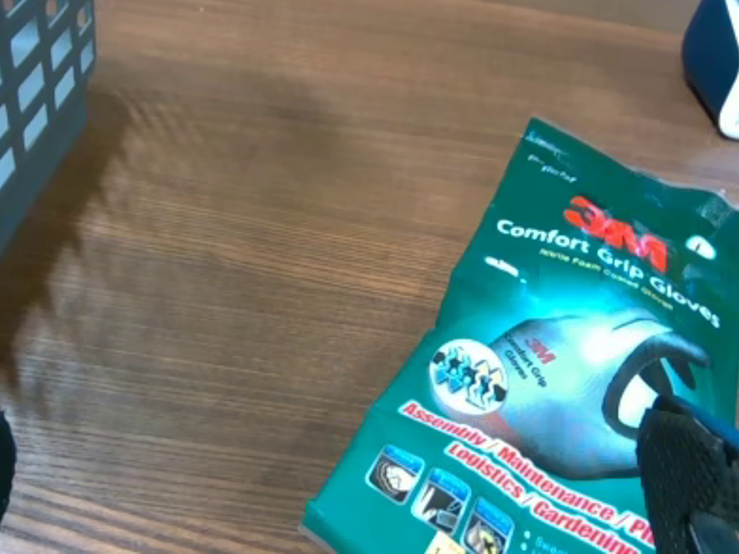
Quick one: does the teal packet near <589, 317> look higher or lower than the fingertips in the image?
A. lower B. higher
B.
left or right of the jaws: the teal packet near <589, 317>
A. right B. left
A.
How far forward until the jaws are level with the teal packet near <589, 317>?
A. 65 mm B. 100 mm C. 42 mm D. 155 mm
D.
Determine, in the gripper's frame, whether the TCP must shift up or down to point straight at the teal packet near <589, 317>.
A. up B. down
B.
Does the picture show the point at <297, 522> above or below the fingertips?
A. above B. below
B.
